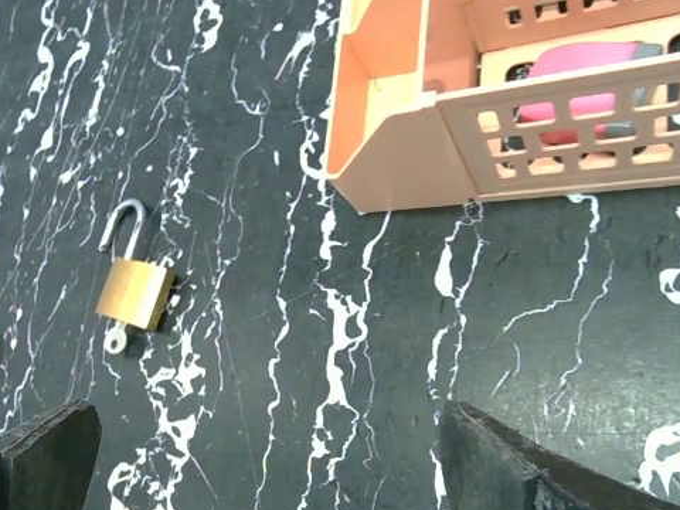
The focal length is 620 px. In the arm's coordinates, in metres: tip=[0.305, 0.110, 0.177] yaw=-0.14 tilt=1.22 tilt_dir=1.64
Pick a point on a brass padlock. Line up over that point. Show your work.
Brass padlock: at (138, 285)
Going straight down, the gripper lands at: (444, 467)
Error right in the picture ≈ -0.175 m
Error up in the picture ≈ 0.119 m
Picture right, in the arm's axes = (cos(yaw), sin(yaw)) = (cos(-0.14), sin(-0.14)) = (0.990, -0.140)
Picture up, in the arm's axes = (-sin(yaw), cos(yaw)) = (0.140, 0.990)
Move = error right × picture right + error up × picture up = -0.175 × (0.990, -0.140) + 0.119 × (0.140, 0.990) = (-0.157, 0.142) m
Target = tip + move = (0.305, 0.110) + (-0.157, 0.142) = (0.148, 0.252) m
Length of the move = √((-0.157)² + 0.142²) = 0.212 m
Lined up before moving (within 0.02 m)? 0.212 ≥ 0.02, so no
